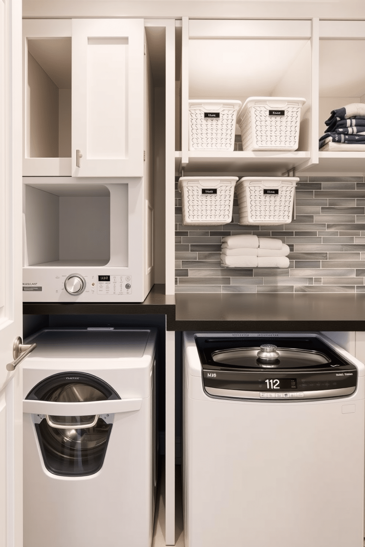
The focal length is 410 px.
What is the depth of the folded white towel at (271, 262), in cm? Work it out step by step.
Endpoints: (257, 262), (289, 262)
Real span ≈ 16.8 cm
Span in pixels = 289 − 257 = 32 px
Distance from the camera = focal length × real span ÷ span in pixels = 410 × 16.8 ÷ 32 = 215.2 cm
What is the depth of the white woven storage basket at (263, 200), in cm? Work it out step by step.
Endpoints: (238, 200), (293, 200)
Real span ≈ 26.3 cm
Span in pixels = 293 − 238 = 55 px
Distance from the camera = focal length × real span ÷ span in pixels = 410 × 26.3 ÷ 55 = 196.1 cm
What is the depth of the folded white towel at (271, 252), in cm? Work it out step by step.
Endpoints: (257, 250), (289, 250)
Real span ≈ 17.0 cm
Span in pixels = 289 − 257 = 32 px
Distance from the camera = focal length × real span ÷ span in pixels = 410 × 17.0 ÷ 32 = 217.8 cm
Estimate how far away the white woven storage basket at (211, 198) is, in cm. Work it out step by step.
Endpoints: (178, 180), (237, 179)
Real span ≈ 27.4 cm
Span in pixels = √((237 − 178)² + (180 − 179)²) = 59 px
Distance from the camera = focal length × real span ÷ span in pixels = 410 × 27.4 ÷ 59 = 190.4 cm
